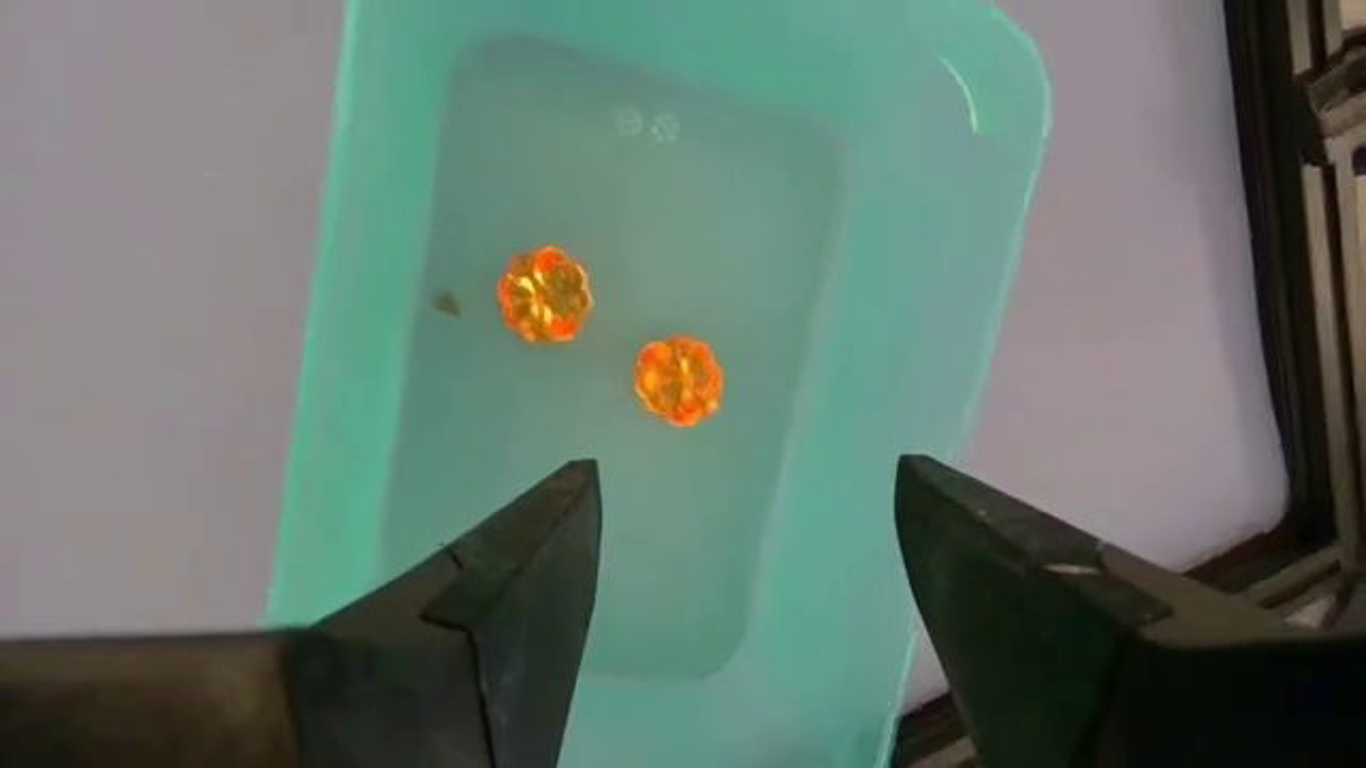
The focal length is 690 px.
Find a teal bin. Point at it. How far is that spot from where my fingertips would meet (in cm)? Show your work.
Where the fingertips would meet: at (748, 503), depth ≈ 10.9 cm
Teal bin: at (771, 152), depth ≈ 18.8 cm
Ahead = object depth − fingertip depth = 18.8 − 10.9 = 7.9 cm
Right of the fingertips ≈ 1.4 cm
Down from the fingertips ≈ -8.2 cm
Distance = √(ahead² + right² + down²) = √(7.9² + 1.4² + (-8.2)²) = 11.5 cm
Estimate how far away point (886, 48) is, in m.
0.145
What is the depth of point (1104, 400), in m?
0.226
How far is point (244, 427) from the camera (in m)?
0.167
